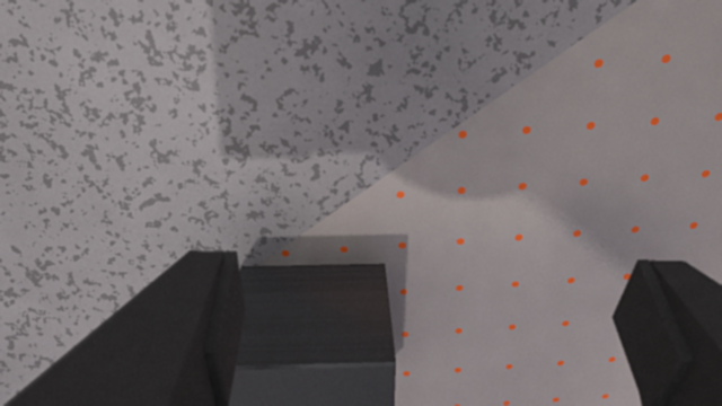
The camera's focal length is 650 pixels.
What's the along-axis gap between the gripper tips and the cube? [mm] 21
I wonder which is closer to the gripper fingertips, the point at x=689, y=250 or the point at x=23, y=377. point at x=689, y=250
The cube left of the gripper? Yes.
Give the horizontal offset in the image from the fingertips to the point at x=63, y=7. [mm] left 86
Depth to the point at x=63, y=7, please. [mm] 158
